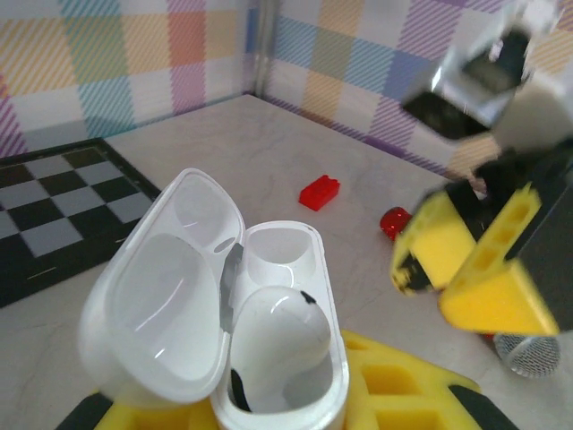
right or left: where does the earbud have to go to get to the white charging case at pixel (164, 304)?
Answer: left
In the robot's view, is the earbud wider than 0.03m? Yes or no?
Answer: no
